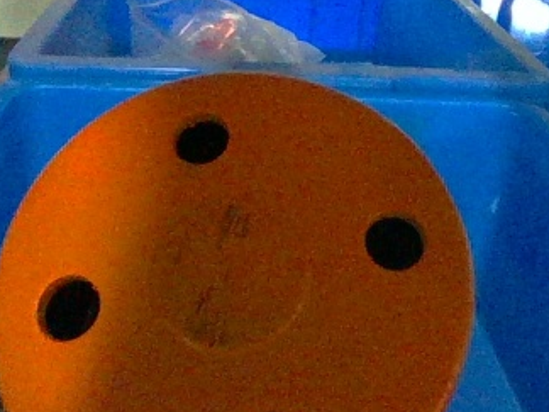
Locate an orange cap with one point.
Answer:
(234, 300)

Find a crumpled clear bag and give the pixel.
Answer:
[219, 33]

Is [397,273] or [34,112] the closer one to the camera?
[397,273]

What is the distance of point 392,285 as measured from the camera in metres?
0.065

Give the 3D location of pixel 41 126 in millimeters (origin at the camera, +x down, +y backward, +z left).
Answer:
(-47, -404, 136)

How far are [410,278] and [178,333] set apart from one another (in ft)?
0.075

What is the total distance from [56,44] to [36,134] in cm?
8.8

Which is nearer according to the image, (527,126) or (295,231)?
(295,231)

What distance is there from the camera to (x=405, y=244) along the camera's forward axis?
0.067 metres

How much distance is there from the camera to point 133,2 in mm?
686

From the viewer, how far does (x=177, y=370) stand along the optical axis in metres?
0.067

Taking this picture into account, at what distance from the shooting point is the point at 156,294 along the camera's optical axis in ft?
0.221

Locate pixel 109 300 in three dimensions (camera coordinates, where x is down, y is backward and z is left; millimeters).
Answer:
(9, -68, 16)

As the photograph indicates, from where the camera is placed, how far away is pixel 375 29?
86.2cm

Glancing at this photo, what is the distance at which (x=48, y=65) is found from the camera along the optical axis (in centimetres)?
40.0

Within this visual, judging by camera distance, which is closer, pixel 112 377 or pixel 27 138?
pixel 112 377

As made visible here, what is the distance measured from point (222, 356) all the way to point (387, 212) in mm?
21

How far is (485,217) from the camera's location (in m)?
0.452
